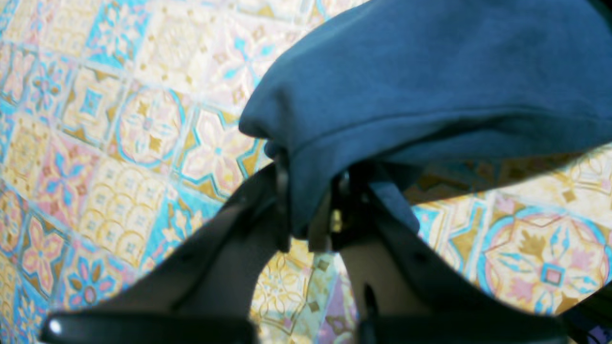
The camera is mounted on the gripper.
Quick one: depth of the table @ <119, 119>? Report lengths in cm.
The depth is 27.5cm.

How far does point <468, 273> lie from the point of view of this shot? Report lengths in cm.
It's 17.9cm away.

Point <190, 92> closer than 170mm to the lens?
no

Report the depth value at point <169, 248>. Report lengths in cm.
It's about 24.0cm away.

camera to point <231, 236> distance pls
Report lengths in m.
0.070m, roughly.

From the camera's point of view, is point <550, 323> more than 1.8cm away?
yes

